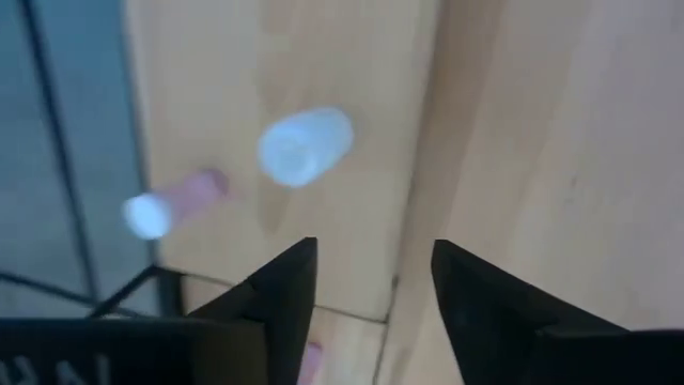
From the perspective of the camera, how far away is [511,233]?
25.7 cm

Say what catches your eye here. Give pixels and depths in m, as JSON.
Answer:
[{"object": "white-topped bottle", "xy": [305, 147], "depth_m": 0.163}]

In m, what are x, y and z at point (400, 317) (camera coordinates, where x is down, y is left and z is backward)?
(0.109, -0.049, -0.309)

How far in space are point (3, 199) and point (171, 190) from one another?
2.234m

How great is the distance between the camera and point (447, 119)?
0.782 ft

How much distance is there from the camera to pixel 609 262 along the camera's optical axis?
0.809 ft

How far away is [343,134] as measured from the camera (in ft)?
0.655

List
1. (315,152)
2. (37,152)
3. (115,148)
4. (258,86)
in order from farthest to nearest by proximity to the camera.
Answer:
(37,152) → (115,148) → (258,86) → (315,152)

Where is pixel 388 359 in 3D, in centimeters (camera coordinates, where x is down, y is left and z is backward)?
(15.8, -4.2, -33.1)

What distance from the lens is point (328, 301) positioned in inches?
10.48

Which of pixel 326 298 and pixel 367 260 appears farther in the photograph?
pixel 326 298

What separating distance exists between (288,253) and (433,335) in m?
0.260

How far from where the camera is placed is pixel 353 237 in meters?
0.240

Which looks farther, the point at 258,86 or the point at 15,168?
the point at 15,168

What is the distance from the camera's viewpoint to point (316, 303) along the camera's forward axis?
270 mm

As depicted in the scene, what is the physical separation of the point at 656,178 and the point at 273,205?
254 mm

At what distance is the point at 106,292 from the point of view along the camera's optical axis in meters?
1.785

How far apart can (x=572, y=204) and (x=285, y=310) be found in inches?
9.54
